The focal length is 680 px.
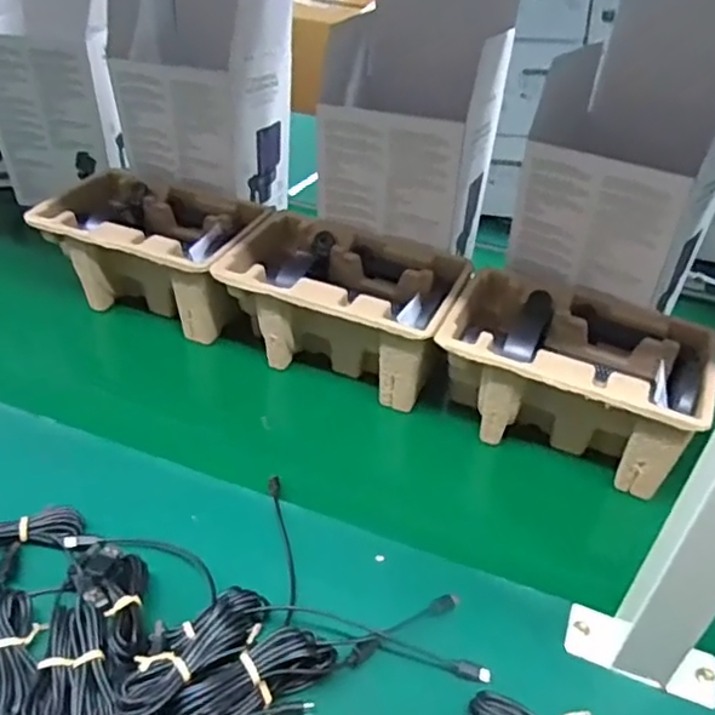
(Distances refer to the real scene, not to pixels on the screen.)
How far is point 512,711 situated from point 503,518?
9.13 inches

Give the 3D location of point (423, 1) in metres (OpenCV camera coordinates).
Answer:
(0.067, -0.361, 0.695)

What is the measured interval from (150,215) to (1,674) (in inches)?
19.19

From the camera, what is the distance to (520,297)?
669mm

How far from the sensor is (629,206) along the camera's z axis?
2.016ft

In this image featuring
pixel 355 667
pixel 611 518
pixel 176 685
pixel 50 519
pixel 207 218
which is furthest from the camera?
pixel 207 218

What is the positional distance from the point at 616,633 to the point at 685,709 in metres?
0.060

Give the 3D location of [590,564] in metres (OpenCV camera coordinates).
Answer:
(0.214, 0.190, 0.629)

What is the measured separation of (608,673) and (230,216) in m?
0.553

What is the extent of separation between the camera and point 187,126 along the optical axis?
760mm

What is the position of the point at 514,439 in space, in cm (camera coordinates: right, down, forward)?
(15.0, 7.8, 65.2)

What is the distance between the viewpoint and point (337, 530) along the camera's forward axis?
1.814ft

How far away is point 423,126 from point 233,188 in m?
0.250

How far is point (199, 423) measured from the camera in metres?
0.823

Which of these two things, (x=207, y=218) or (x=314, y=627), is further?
(x=207, y=218)

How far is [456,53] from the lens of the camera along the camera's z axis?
0.722 meters

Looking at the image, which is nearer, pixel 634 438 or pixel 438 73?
pixel 634 438

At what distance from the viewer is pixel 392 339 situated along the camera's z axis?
61.5 cm

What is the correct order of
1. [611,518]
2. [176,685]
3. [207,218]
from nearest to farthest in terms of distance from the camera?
[176,685] < [611,518] < [207,218]

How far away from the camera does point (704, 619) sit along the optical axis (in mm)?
419

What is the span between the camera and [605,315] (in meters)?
0.638

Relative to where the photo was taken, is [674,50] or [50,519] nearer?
[50,519]

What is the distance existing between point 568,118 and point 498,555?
16.86 inches
